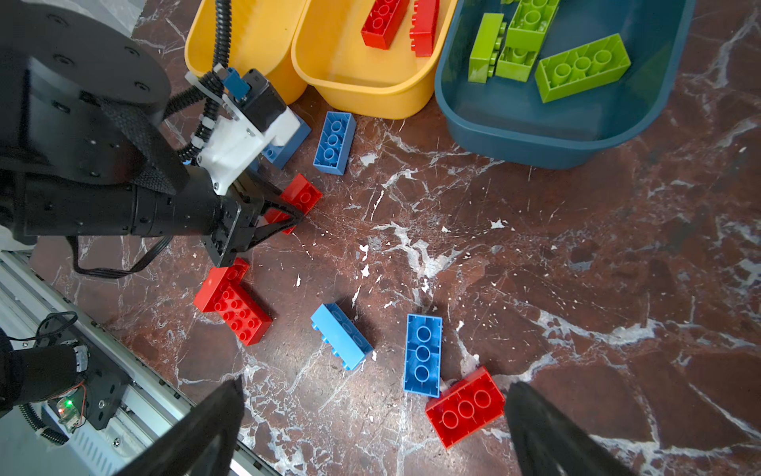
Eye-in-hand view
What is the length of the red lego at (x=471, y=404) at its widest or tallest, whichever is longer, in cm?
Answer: Roughly 6.3 centimetres.
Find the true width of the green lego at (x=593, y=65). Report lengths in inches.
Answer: Roughly 1.5 inches.
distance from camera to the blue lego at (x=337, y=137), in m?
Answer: Roughly 0.310 metres.
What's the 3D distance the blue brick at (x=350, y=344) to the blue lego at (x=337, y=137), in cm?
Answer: Roughly 21.1 centimetres.
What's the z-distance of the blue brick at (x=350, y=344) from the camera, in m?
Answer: Roughly 0.254 metres.
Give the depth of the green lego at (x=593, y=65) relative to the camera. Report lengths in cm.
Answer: Roughly 24.3 centimetres.
